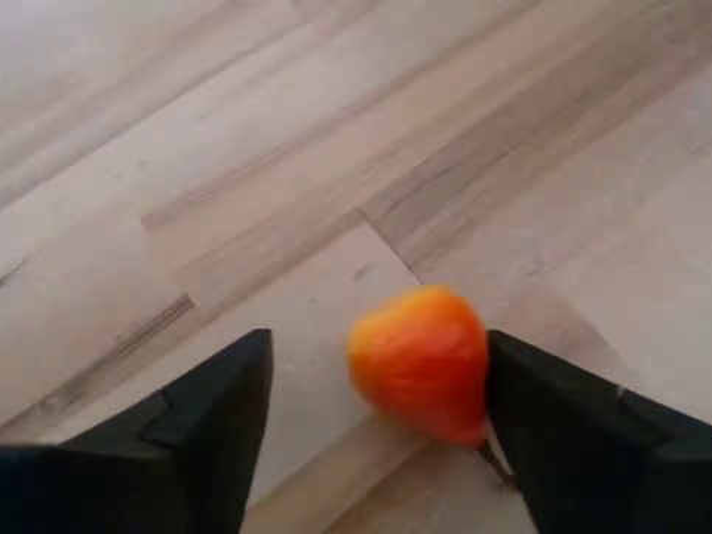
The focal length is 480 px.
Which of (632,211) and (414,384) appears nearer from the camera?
(414,384)

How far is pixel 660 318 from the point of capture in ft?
0.397

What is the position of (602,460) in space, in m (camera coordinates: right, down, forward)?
(0.033, 0.026, 0.066)

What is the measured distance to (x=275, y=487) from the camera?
0.111 metres

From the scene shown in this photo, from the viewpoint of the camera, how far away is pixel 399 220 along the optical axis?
0.435 feet

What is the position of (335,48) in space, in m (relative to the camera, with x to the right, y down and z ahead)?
(-0.007, -0.070, 0.154)

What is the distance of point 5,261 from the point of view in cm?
13.3

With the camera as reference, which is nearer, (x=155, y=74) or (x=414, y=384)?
(x=414, y=384)

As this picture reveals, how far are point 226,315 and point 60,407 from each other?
0.048 metres

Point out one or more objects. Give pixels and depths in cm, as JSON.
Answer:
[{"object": "small orange-red fruit", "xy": [424, 364], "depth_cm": 9.9}]

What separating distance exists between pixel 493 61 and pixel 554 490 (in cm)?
12.3

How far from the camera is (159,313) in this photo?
0.414ft

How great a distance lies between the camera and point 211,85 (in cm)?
15.1

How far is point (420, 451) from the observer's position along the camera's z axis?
0.113m

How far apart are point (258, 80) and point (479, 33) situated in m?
0.071

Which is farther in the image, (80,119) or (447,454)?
(80,119)

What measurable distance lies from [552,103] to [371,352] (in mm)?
95

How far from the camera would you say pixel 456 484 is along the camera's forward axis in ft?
0.361
